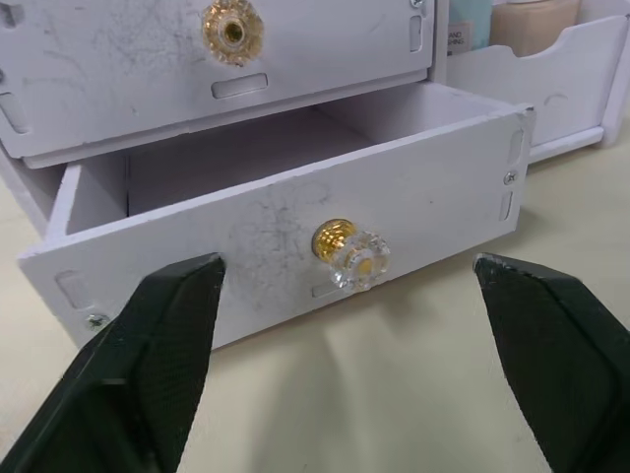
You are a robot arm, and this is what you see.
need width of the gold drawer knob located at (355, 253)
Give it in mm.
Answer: Somewhere near 22 mm.
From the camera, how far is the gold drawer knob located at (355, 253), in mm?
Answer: That's 106 mm.
